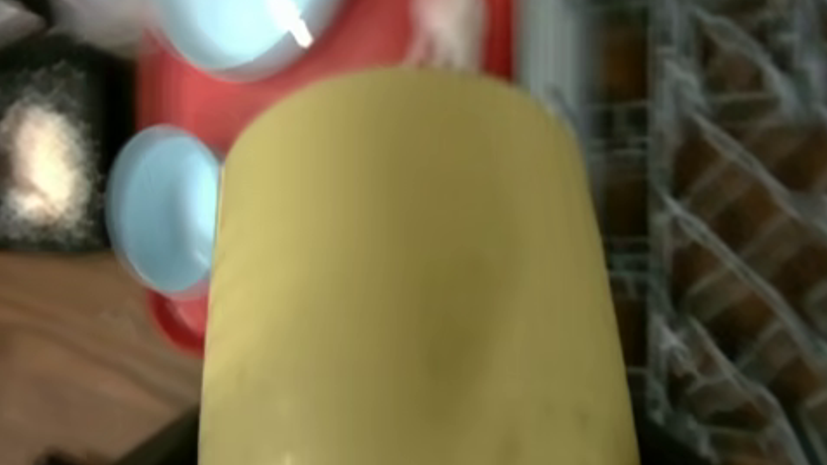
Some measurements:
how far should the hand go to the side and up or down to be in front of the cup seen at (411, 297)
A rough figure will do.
0 millimetres left, 34 millimetres up.
